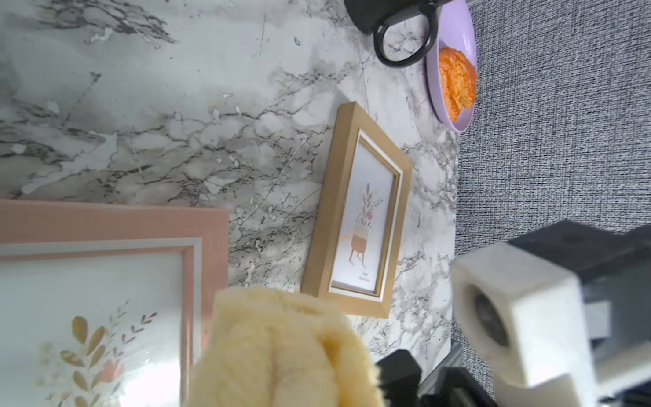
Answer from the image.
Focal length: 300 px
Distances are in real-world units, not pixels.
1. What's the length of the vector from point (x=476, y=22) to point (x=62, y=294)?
78.7 cm
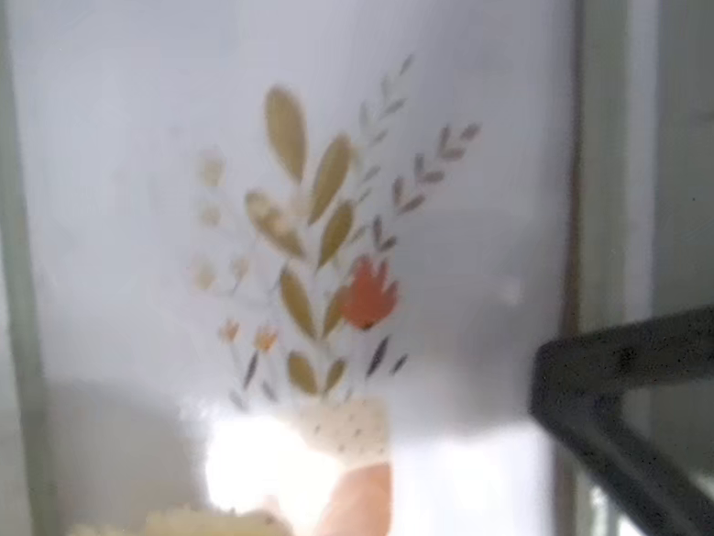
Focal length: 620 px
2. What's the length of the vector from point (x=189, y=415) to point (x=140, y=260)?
2.5 cm
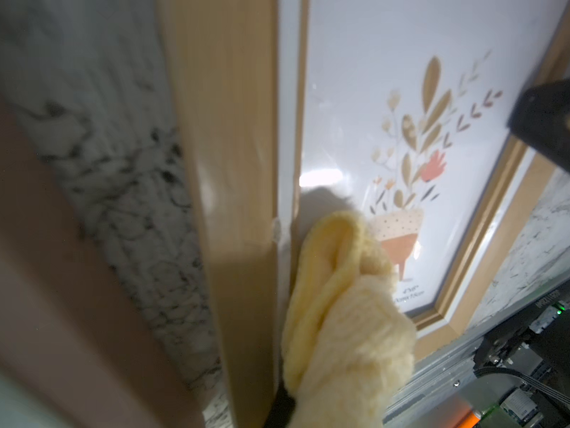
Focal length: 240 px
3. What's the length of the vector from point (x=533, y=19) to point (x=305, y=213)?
8.8 cm
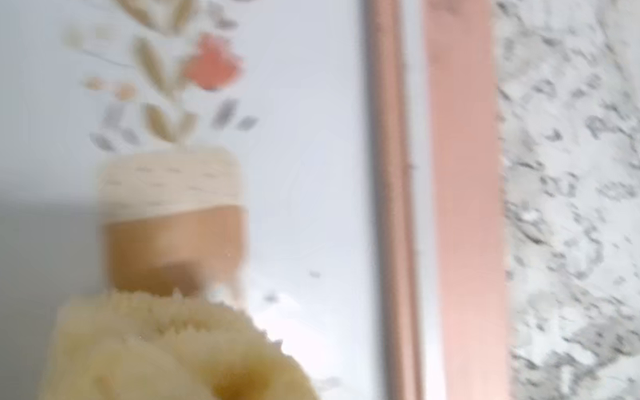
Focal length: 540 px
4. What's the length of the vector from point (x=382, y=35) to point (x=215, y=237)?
6.0 cm
